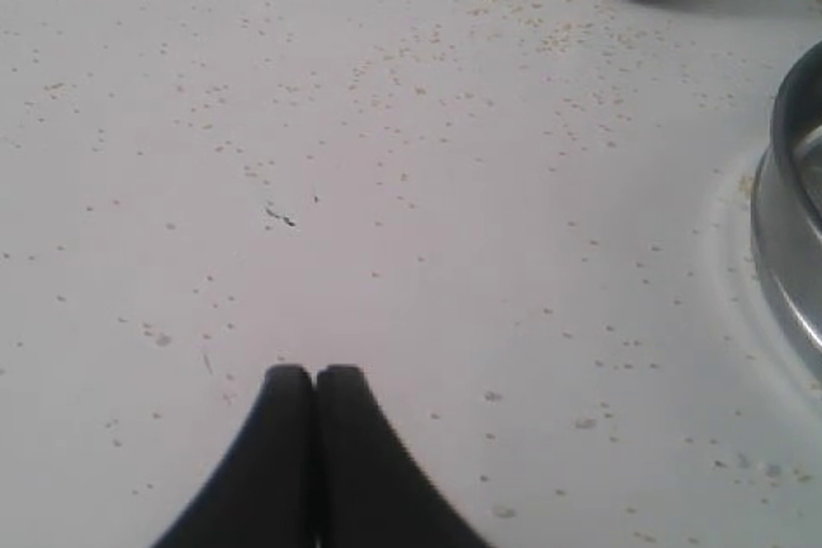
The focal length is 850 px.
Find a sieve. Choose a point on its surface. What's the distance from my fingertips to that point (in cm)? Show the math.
Where the fingertips would meet: at (313, 428), depth ≈ 12.0 cm
Sieve: at (793, 286), depth ≈ 27.1 cm
Ahead = object depth - fingertip depth = 27.1 - 12.0 = 15.1 cm
Right of the fingertips ≈ 15.2 cm
Down from the fingertips ≈ -0.5 cm
Distance = √(ahead² + right² + down²) = √(15.1² + 15.2² + (-0.5)²) = 21.4 cm
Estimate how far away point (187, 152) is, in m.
0.364
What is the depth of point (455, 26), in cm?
42.1
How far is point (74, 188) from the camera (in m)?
0.350
